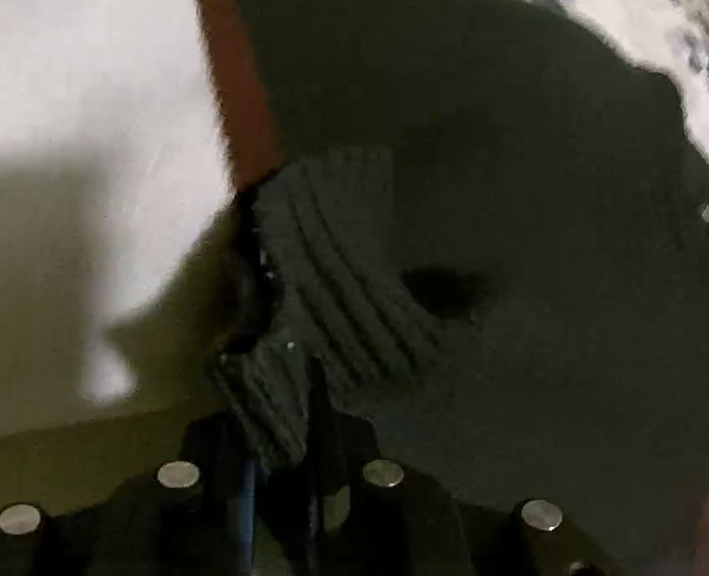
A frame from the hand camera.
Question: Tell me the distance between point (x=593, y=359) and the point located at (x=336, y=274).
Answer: 11 cm.

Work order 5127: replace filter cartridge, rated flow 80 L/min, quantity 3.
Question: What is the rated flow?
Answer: The rated flow is 80 L/min.

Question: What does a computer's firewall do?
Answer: Filters network traffic

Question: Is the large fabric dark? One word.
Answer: Yes

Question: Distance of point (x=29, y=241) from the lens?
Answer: 13 cm.

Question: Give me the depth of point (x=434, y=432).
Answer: 15 cm.

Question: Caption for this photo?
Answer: A robot gripper closes on the ribbed part of a dark piece of fabric.

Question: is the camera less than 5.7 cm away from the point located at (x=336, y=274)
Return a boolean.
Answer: False

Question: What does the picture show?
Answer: A black gripper with round silver studs is at a ribbed section of dark cloth, with a reddish strip and a pale surface beside it.

